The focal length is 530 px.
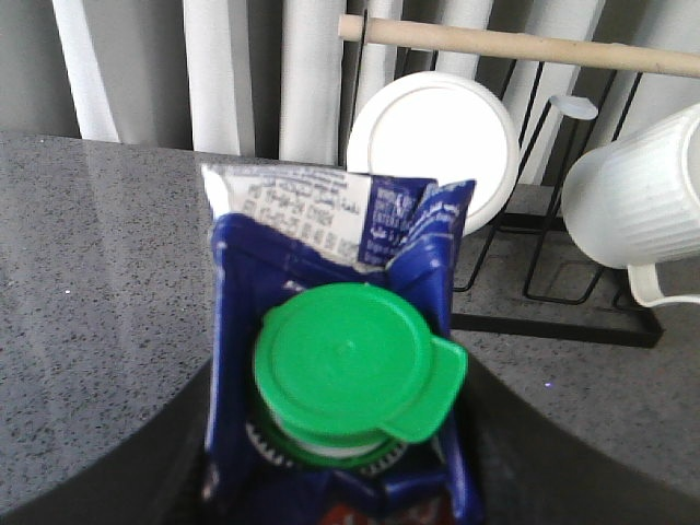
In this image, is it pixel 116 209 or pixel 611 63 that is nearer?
pixel 611 63

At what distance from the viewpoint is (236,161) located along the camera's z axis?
50.6 cm

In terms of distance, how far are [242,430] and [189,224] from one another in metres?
0.361

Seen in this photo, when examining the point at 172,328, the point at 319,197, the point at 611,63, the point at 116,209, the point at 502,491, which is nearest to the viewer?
the point at 502,491

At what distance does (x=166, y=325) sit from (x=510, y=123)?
0.238 m

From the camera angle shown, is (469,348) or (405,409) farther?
(469,348)

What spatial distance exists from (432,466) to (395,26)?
26.8 centimetres

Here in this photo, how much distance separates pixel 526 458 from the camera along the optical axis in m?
0.071

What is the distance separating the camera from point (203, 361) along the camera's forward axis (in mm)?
324

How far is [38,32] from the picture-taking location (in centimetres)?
47.2

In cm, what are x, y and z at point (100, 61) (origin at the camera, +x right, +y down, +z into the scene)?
(-20.8, -14.7, 45.0)

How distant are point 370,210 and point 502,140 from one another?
0.599 feet

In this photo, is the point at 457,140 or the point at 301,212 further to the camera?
the point at 457,140

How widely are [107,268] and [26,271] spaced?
5.1 centimetres

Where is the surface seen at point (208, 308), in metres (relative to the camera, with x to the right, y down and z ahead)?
(-0.095, 0.047, 0.357)

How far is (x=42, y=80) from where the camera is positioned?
0.496m

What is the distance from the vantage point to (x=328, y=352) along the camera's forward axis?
83 millimetres

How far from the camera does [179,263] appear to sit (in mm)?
389

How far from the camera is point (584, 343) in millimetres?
365

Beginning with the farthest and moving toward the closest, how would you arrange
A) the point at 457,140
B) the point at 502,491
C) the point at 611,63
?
the point at 611,63 → the point at 457,140 → the point at 502,491

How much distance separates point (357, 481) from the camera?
0.267 ft

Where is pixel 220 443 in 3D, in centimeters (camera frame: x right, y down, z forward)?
(-1.9, 3.0, 8.0)
